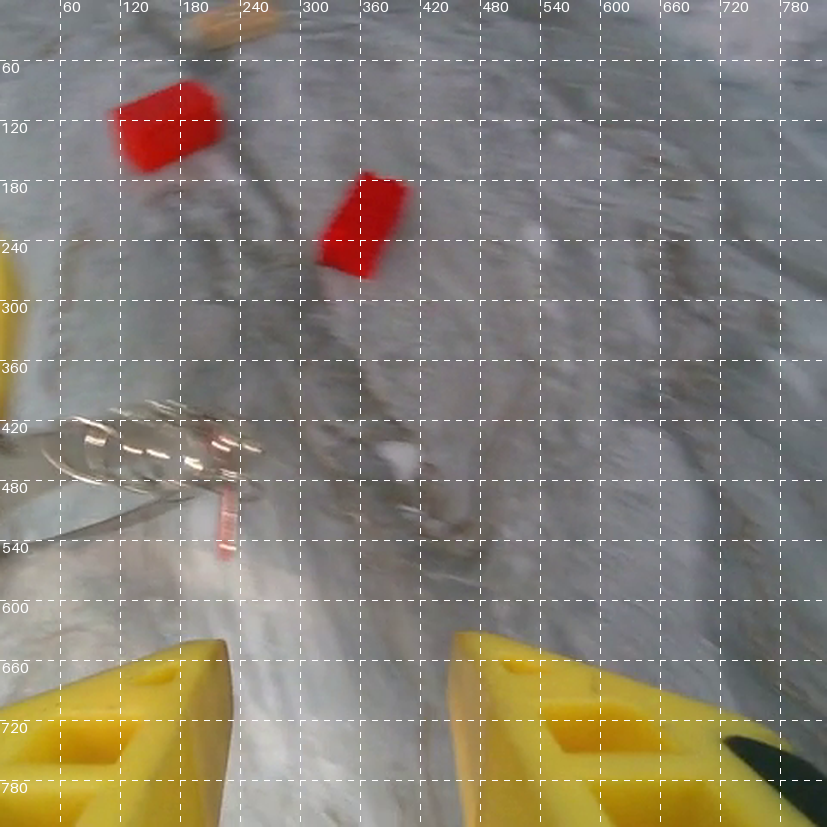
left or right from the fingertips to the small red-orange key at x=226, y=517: left
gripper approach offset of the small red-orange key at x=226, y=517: 0.168 m
